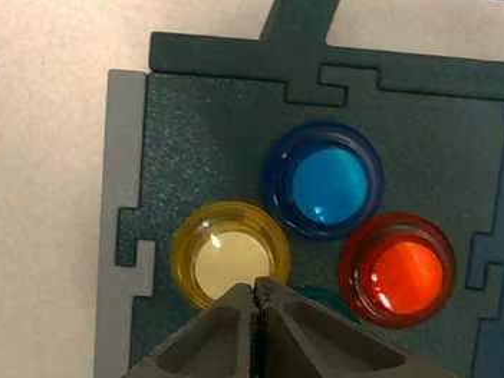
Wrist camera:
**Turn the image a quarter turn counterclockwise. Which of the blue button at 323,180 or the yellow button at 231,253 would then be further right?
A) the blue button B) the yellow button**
B

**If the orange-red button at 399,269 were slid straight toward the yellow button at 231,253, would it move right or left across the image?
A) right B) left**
B

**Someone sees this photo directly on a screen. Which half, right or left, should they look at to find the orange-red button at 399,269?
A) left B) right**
B

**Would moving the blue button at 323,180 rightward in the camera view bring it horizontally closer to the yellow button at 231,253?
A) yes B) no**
B

